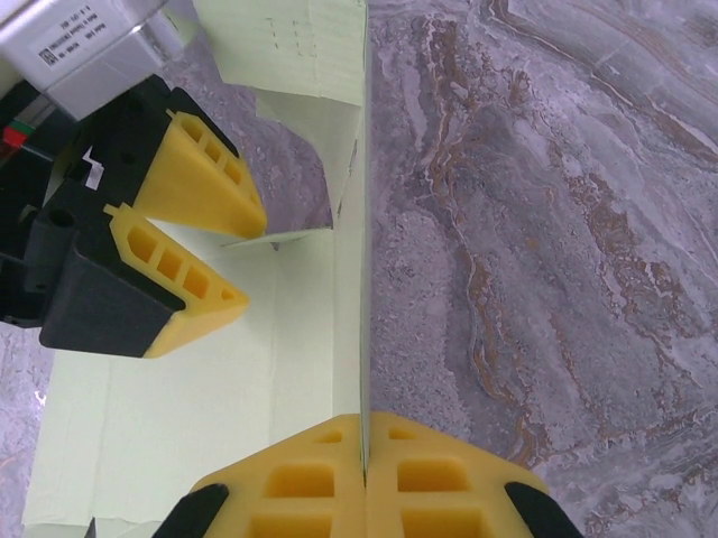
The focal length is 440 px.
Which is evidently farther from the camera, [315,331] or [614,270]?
[614,270]

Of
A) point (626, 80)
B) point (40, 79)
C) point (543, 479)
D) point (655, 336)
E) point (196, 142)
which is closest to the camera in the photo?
point (40, 79)

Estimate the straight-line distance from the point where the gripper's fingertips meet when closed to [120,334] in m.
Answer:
0.102

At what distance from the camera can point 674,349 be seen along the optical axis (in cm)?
25.7

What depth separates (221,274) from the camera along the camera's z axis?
0.850 feet

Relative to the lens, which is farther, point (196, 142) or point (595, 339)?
point (595, 339)

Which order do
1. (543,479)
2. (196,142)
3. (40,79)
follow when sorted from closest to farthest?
1. (40,79)
2. (196,142)
3. (543,479)

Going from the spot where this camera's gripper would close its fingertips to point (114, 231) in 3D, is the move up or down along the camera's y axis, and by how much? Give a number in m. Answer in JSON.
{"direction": "up", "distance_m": 0.047}

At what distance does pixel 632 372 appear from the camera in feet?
0.832

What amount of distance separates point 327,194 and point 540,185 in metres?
0.141

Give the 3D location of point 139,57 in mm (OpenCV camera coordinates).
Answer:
(-56, -54, 111)

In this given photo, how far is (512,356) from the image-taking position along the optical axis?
0.844ft

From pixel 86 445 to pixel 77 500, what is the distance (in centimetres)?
2.8

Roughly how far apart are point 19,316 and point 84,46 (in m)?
0.096

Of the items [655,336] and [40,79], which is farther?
[655,336]

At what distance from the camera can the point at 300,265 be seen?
256mm

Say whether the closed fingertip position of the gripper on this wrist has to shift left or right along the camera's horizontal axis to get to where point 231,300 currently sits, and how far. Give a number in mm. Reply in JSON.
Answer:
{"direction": "left", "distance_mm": 50}

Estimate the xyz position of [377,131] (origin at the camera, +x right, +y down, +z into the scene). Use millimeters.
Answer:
(12, -95, 302)

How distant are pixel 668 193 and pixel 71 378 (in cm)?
38.9

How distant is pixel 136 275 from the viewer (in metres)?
0.136

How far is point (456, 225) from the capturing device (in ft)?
0.923

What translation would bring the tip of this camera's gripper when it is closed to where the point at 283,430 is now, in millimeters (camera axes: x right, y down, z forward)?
(-42, 51, 139)

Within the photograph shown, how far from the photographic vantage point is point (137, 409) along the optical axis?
24.3 cm

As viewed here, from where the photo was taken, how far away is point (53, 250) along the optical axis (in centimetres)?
12.8

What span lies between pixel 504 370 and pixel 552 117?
0.180 meters

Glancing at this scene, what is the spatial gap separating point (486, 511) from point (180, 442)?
0.222m

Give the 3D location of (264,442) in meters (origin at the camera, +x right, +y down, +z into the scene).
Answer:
(-0.051, 0.092, 0.232)
